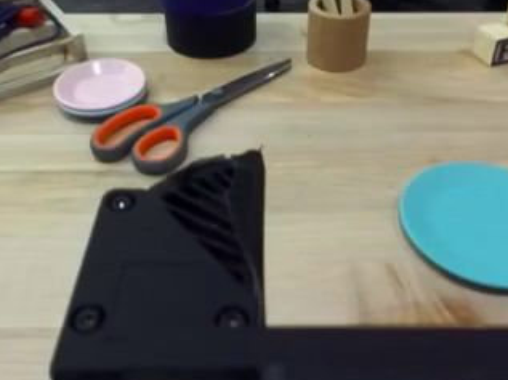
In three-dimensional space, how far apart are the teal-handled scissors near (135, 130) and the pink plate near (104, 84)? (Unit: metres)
roughly 0.081 m
